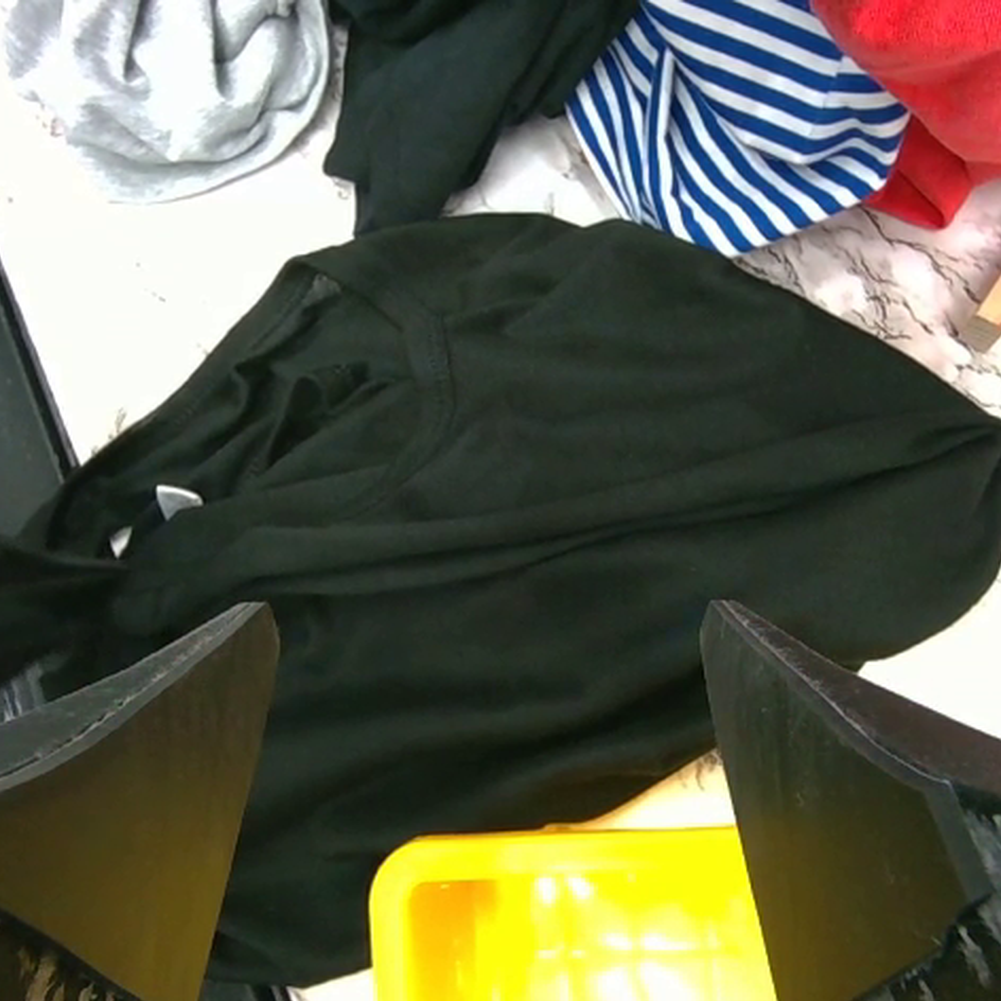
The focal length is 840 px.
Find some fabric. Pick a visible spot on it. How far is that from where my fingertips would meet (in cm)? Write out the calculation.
Where the fingertips would meet: pixel (484, 623), depth ≈ 14.9 cm
Fabric: pixel (177, 96), depth ≈ 36.8 cm
Forward = object depth − fingertip depth = 36.8 − 14.9 = 21.9 cm
Right of the fingertips ≈ -14.7 cm
Down from the fingertips ≈ -20.6 cm
Straight-line distance = √(forward² + right² + down²) = √(21.9² + (-14.7)² + (-20.6)²) = 33.5 cm
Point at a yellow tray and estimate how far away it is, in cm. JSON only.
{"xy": [548, 923], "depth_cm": 29.8}
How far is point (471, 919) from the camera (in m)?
0.296
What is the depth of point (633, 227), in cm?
30.2
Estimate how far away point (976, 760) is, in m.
0.076
